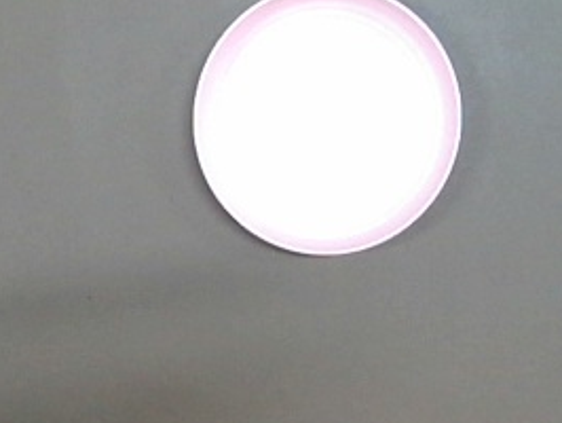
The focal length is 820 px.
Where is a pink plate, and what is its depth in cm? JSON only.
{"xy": [326, 106], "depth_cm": 60.3}
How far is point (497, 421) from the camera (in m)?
0.65
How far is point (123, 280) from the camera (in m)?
0.64
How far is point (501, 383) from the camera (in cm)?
64.1
